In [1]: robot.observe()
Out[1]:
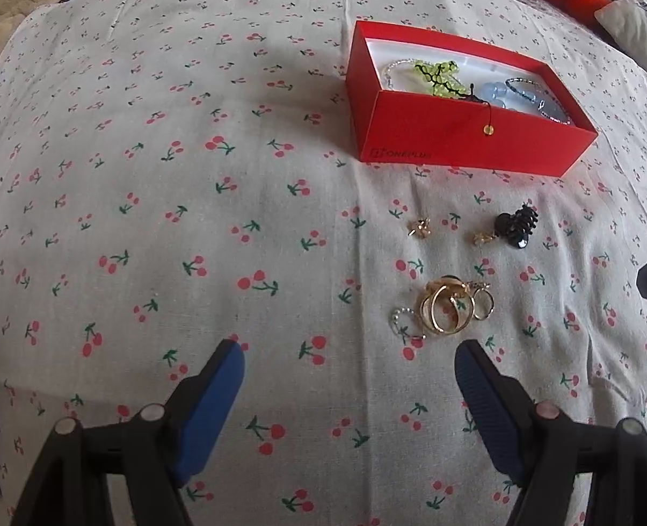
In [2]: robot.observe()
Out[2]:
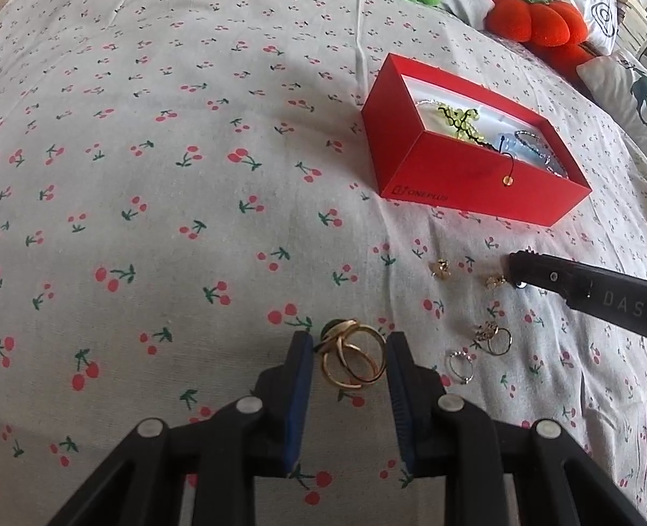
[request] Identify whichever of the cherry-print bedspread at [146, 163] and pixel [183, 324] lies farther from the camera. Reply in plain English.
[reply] It's the cherry-print bedspread at [146, 163].
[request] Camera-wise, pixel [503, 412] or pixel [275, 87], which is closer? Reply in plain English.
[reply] Closer: pixel [503, 412]
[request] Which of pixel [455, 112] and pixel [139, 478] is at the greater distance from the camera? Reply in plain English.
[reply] Pixel [455, 112] lies farther out.
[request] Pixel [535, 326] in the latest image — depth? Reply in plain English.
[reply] Somewhere near 17.6 cm.
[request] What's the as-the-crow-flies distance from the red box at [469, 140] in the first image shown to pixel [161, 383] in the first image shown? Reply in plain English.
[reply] About 21.5 cm.
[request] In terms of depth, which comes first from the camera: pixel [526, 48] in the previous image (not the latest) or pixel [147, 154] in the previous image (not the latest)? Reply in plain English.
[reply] Closer: pixel [147, 154] in the previous image (not the latest)
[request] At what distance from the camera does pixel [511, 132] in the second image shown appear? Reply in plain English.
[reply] I'd say 23.5 cm.
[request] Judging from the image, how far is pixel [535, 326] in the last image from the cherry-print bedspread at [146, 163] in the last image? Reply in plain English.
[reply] They're about 24.9 cm apart.
